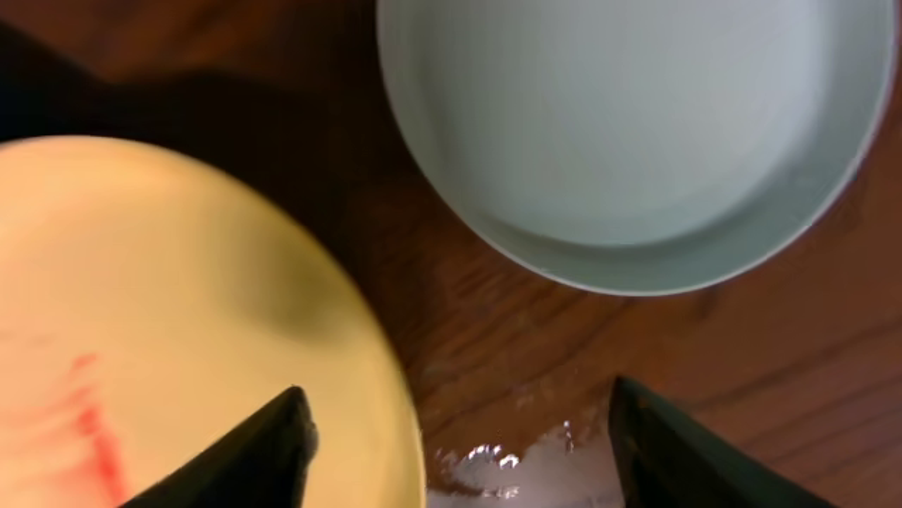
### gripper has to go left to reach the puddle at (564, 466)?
nope

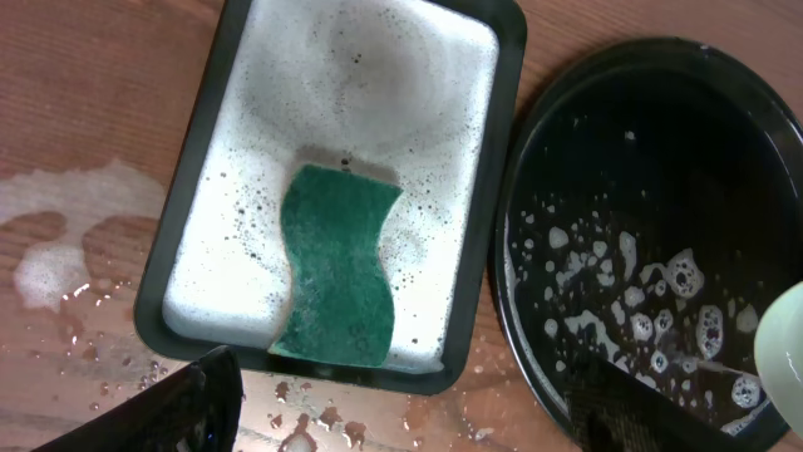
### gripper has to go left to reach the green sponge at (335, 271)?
yep

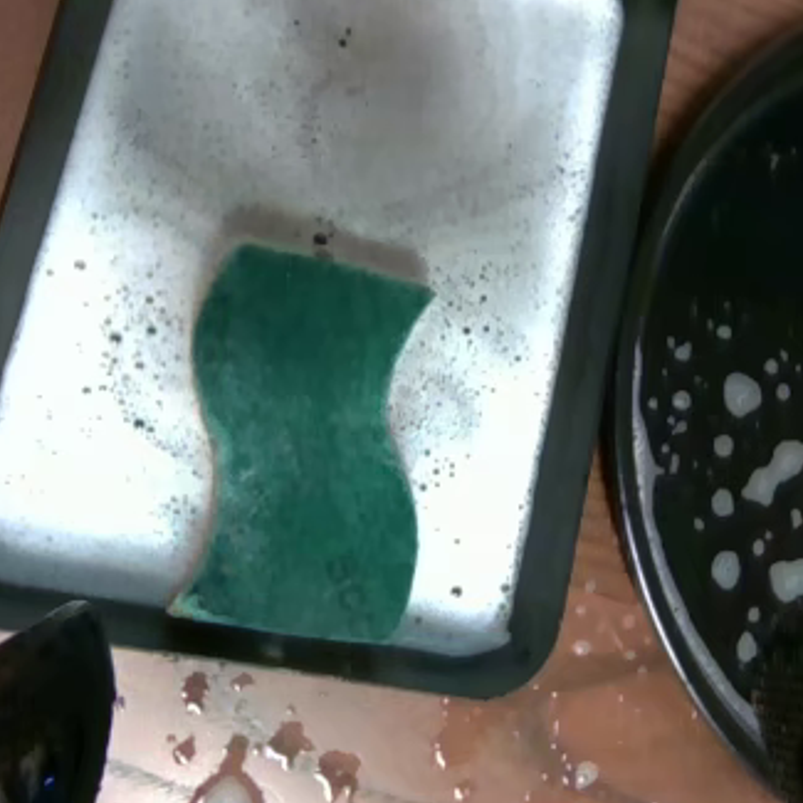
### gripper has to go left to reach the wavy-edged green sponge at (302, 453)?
yep

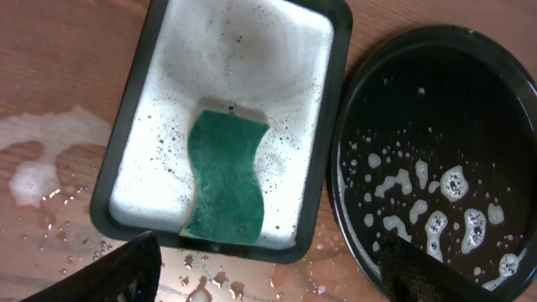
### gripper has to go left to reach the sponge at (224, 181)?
yep

